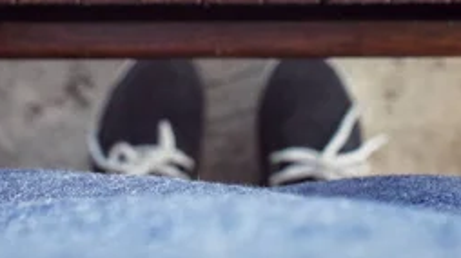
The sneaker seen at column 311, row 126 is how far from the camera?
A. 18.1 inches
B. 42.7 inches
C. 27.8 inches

B

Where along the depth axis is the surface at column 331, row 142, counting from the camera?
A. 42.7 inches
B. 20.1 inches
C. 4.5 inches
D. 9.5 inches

A

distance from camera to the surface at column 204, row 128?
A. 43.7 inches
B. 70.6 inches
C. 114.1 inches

A

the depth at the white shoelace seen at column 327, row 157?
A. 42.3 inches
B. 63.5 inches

A

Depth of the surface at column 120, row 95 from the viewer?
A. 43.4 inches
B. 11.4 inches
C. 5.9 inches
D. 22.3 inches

A

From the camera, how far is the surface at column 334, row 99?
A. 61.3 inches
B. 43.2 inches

B

